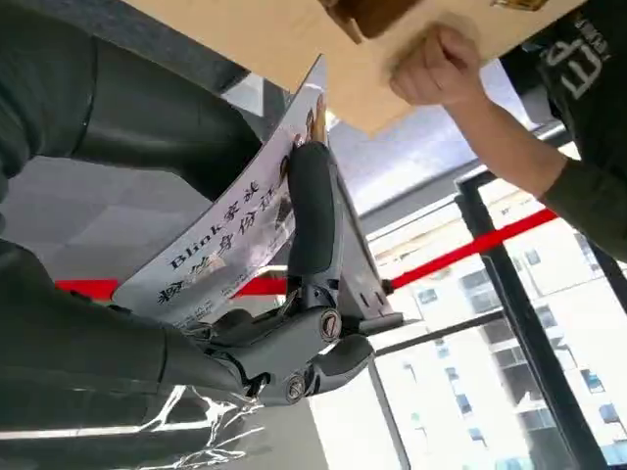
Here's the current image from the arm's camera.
[request] The spot at <86, 254> closer than the spot at <490, 264>? (Y/N)
[reply] Y
[request] Can you tell if the spot at <394, 201> is more than 8 meters away from the camera? (Y/N)
[reply] N
[request] Which object has the greater depth, the spot at <428, 42> or the spot at <583, 437>?
[reply] spot at <583, 437>
[request] Which one is farther, camera-wise: the spot at <391, 452> or the spot at <614, 379>?
[reply] spot at <391, 452>
[request] Taking depth into account, what's the distance between the spot at <614, 379> and the spot at <490, 264> (m)?
[reply] 0.99
[request] Distance from the spot at <583, 437> to the spot at <391, 452> (m)?
[reply] 1.24
[request] Between the spot at <428, 42> and the spot at <394, 201>, how far is it (m)?
[reply] 2.99
